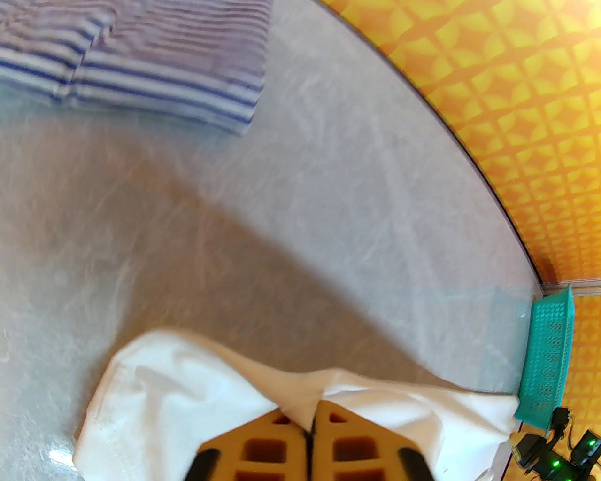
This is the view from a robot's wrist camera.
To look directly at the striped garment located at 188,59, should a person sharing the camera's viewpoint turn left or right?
left
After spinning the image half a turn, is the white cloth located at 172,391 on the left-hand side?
no
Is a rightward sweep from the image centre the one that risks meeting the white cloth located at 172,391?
no
